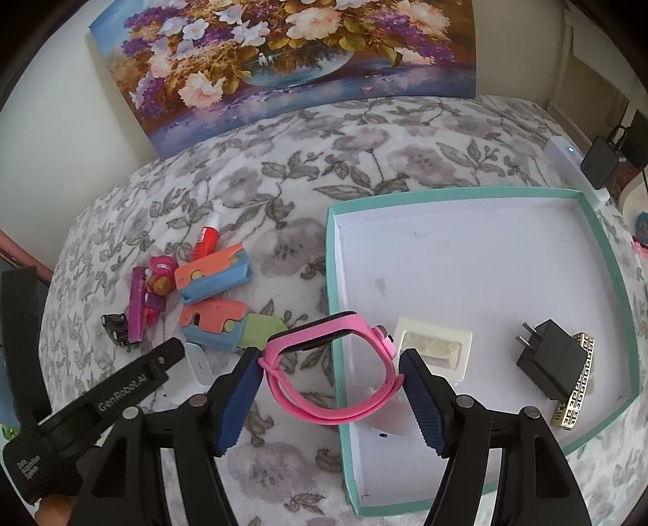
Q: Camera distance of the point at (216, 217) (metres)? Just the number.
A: 0.242
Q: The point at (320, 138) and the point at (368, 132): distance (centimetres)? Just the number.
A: 6.1
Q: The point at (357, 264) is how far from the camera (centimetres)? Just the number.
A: 20.0
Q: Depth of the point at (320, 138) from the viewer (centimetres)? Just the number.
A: 27.8
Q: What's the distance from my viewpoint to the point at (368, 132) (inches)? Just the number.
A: 10.4
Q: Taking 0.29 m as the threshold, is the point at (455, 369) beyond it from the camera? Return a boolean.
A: false
